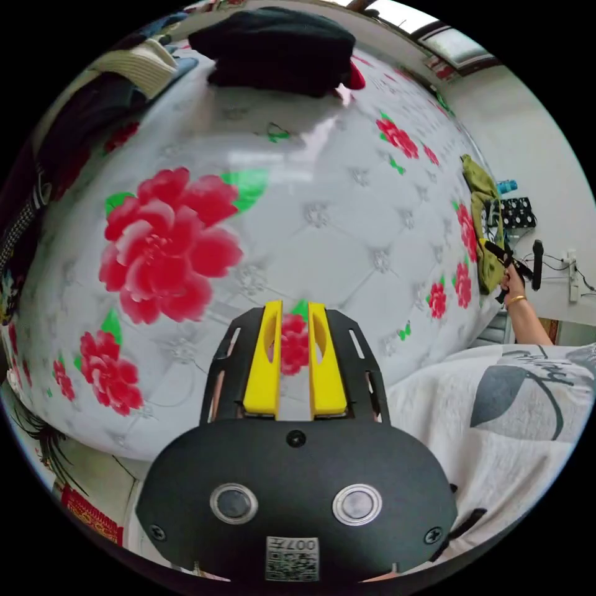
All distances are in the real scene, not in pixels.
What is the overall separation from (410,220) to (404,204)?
3.3cm

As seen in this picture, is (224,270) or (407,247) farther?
(407,247)

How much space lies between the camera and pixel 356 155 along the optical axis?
23.4cm

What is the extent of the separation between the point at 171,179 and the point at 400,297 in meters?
0.39

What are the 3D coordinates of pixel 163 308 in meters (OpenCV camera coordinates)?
(-0.158, 0.006, 0.166)

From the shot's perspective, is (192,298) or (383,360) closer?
(192,298)

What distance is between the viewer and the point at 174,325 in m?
0.17

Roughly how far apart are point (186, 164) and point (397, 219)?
1.126ft

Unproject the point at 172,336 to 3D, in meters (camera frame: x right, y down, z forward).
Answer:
(-0.149, 0.039, 0.171)

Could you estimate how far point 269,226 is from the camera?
0.20 m

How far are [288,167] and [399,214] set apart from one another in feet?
0.68

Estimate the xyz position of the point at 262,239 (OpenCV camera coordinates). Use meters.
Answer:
(-0.044, -0.075, 0.195)

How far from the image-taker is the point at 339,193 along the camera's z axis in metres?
0.22

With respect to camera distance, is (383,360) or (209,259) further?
(383,360)

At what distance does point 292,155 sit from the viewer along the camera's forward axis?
0.20 meters

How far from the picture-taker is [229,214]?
181 mm

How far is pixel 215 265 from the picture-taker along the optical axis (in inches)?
7.13

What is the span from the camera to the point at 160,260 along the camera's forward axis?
0.16m

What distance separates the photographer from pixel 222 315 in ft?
0.61

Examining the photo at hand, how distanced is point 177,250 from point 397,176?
1.317ft

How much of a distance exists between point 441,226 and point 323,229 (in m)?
0.33
